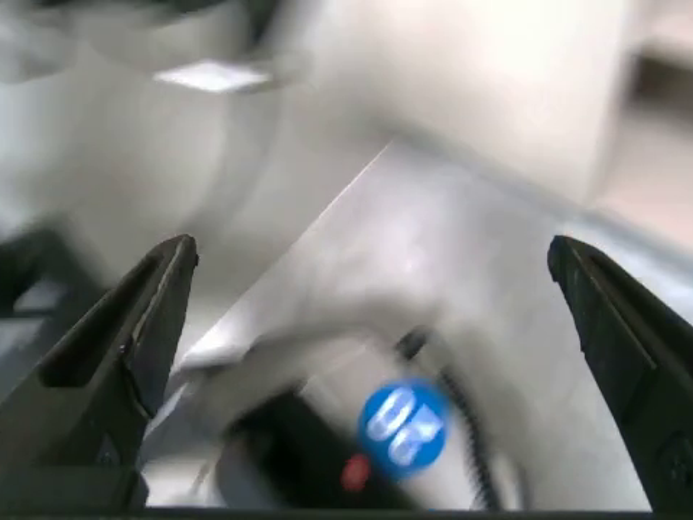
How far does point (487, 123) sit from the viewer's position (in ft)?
2.275

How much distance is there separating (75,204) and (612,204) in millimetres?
774

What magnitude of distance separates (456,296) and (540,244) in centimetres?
16.3

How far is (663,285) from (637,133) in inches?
9.31

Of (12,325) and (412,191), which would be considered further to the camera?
(412,191)

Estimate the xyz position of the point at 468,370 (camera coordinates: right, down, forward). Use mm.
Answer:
(196, 178, 761)

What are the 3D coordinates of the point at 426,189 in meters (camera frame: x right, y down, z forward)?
(0.153, -0.135, 0.906)

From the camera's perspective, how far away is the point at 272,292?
0.964 meters

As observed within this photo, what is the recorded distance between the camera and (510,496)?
45.8cm

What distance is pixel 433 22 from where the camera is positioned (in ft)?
1.994

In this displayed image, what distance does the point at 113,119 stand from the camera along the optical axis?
610 mm

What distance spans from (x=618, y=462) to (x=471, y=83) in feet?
1.834

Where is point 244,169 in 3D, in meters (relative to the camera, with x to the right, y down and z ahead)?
(-0.173, -0.153, 0.793)

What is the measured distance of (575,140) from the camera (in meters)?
0.596

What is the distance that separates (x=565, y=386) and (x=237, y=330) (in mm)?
615

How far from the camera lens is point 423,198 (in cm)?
90.1

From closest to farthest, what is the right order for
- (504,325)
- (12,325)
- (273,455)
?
(12,325) < (273,455) < (504,325)

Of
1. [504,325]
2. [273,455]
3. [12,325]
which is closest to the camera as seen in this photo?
[12,325]

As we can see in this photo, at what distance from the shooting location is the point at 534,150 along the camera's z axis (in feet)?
2.197

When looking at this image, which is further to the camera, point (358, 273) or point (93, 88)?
point (358, 273)

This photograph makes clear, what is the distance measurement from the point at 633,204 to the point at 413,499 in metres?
0.523

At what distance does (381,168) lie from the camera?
961mm
